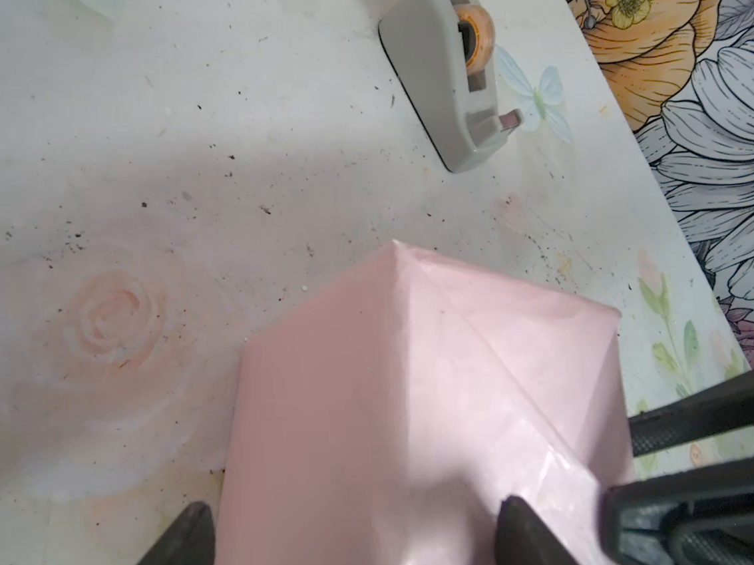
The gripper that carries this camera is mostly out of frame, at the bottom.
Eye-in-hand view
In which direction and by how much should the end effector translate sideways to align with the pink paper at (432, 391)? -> About 0.7 inches to the right.
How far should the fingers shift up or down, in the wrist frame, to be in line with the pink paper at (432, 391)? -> Offset is 0.9 inches up.
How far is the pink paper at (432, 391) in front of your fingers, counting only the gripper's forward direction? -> About 0.6 inches, forward only.
